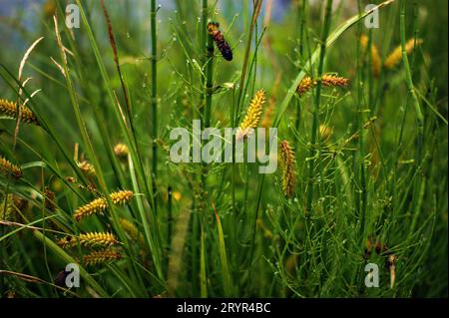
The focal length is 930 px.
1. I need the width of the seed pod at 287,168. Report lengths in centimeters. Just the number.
1
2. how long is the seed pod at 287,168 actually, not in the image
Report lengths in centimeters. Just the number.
4
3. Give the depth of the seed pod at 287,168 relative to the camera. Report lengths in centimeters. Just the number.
63
